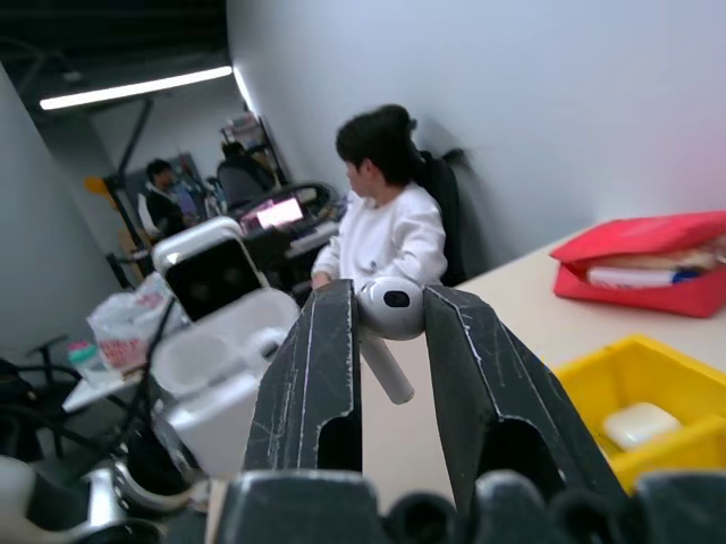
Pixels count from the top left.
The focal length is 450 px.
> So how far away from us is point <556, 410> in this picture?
6.2 cm
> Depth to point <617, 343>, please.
39.2 cm
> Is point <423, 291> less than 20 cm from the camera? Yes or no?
yes
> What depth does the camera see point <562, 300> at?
66.5 cm
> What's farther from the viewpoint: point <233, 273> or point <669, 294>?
point <669, 294>
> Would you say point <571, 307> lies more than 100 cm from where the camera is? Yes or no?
no
